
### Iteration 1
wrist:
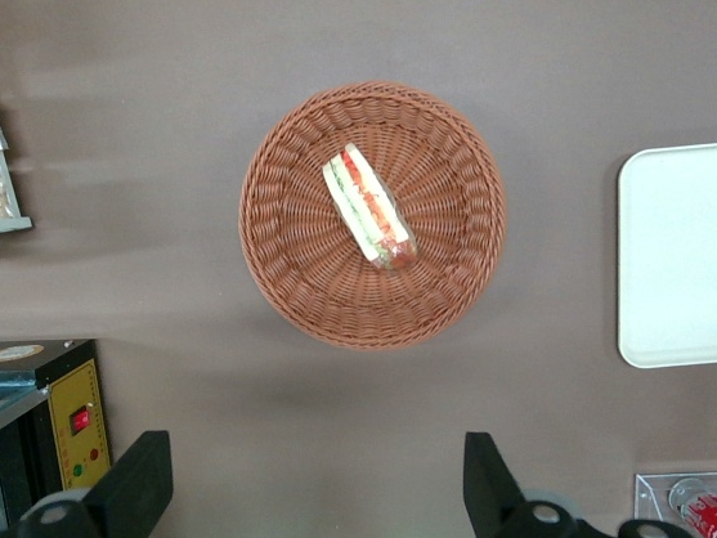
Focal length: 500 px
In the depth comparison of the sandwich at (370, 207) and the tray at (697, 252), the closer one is the sandwich.

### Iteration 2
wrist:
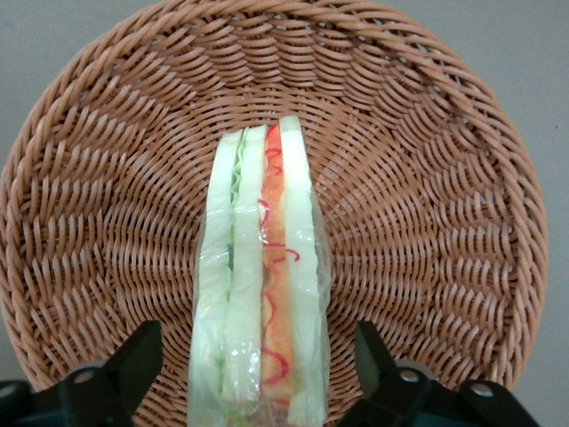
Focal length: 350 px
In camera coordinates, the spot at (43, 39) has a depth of 0.222 metres.
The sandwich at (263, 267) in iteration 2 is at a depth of 0.135 metres.
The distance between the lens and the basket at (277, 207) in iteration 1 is 0.590 metres.

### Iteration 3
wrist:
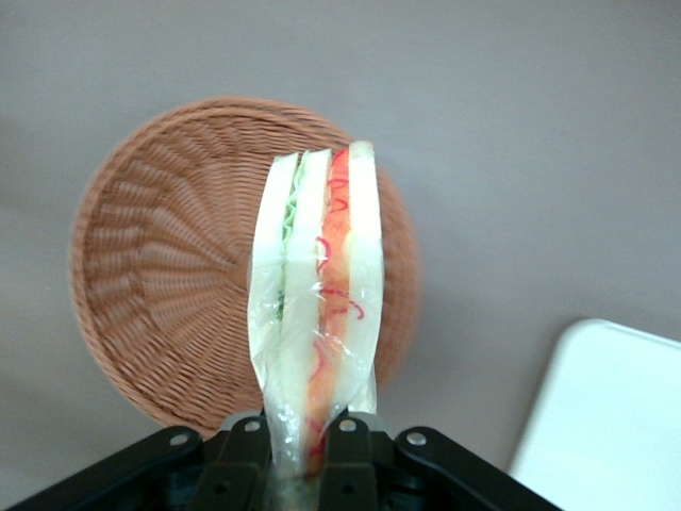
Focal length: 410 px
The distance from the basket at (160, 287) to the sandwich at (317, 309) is 0.300 metres.
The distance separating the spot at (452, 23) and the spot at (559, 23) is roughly 0.090 metres.

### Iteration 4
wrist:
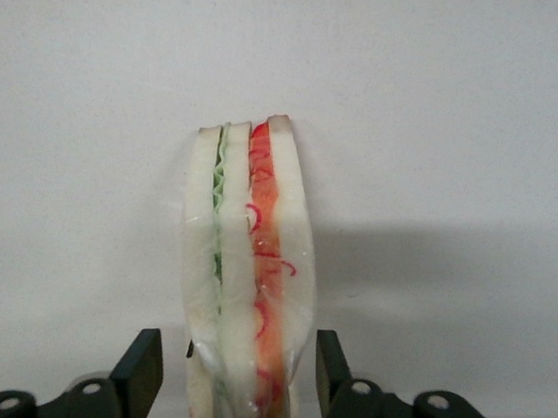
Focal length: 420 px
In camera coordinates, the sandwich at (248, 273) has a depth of 0.148 metres.
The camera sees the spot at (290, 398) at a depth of 0.141 metres.
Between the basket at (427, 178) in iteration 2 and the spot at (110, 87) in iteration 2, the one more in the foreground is the spot at (110, 87) in iteration 2.
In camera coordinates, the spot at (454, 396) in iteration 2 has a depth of 0.102 metres.
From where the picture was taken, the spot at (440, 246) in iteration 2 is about 0.218 metres away.
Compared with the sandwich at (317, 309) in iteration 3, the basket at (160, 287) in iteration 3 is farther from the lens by 0.251 metres.
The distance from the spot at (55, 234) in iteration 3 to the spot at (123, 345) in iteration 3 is 0.134 metres.
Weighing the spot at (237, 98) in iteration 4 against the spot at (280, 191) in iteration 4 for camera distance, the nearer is the spot at (280, 191) in iteration 4.
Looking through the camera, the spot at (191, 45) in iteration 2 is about 0.182 metres away.
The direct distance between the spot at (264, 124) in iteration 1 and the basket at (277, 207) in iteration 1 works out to 0.100 metres.
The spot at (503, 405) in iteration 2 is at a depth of 0.092 metres.
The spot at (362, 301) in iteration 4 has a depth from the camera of 0.223 metres.
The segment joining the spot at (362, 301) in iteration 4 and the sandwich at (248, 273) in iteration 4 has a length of 0.098 metres.
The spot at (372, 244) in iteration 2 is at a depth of 0.218 metres.
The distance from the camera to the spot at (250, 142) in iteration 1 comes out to 0.595 metres.
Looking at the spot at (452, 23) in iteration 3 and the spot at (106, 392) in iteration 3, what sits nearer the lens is the spot at (452, 23) in iteration 3.
